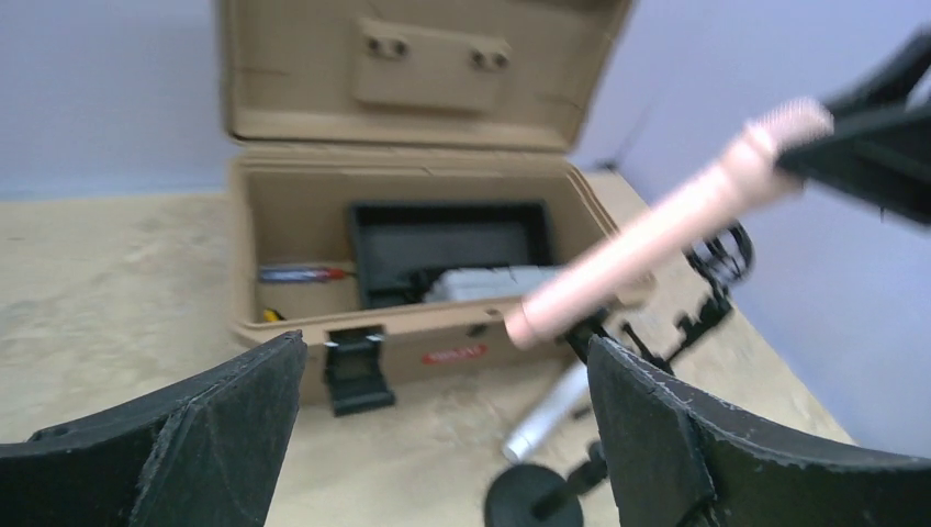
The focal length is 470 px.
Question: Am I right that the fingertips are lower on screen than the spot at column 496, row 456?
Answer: No.

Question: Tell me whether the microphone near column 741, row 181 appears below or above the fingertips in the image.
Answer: In the image, the microphone near column 741, row 181 is above the fingertips.

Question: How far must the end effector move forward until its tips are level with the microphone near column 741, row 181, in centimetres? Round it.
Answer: That'd be 13 centimetres.

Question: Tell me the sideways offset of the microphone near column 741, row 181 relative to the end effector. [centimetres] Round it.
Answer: About 16 centimetres right, I think.

